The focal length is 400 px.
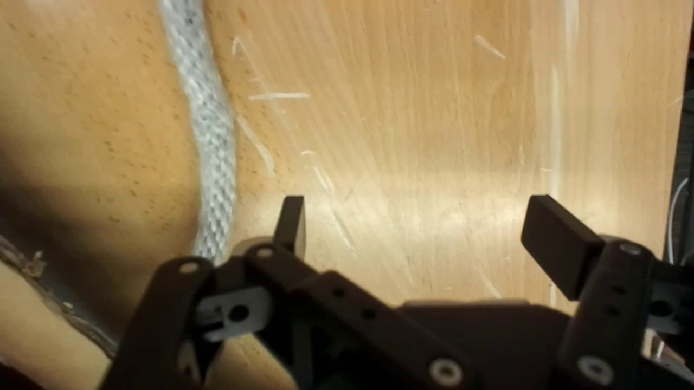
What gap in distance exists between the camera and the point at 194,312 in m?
0.092

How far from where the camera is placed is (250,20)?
0.588 ft

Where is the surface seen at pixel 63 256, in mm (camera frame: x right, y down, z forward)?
(-165, 35, 231)

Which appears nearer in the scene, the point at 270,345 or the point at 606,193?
the point at 270,345

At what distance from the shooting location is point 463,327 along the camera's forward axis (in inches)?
3.45

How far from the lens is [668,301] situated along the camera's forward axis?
114 mm

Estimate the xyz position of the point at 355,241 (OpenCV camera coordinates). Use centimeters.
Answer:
(0.4, 2.7, 24.2)

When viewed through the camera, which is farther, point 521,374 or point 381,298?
point 381,298

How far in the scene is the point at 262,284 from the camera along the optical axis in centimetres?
10.7

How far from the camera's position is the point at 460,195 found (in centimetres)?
23.0

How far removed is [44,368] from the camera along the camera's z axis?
0.200m

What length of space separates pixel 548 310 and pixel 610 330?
0.018 meters

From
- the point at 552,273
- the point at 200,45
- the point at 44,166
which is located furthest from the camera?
the point at 44,166

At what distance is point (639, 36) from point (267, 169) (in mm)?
196

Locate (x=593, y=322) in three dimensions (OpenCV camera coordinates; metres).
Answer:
(0.048, 0.025, 0.079)

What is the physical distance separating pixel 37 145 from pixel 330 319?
195 mm

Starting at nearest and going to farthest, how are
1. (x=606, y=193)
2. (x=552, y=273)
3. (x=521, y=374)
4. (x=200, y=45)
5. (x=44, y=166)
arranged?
1. (x=521, y=374)
2. (x=552, y=273)
3. (x=200, y=45)
4. (x=44, y=166)
5. (x=606, y=193)

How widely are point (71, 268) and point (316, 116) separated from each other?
0.569 feet

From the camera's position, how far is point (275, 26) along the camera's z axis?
181 millimetres

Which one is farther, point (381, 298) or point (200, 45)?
point (381, 298)

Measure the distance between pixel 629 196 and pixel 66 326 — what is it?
312mm

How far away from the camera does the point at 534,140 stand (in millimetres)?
217

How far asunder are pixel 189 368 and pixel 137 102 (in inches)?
6.25
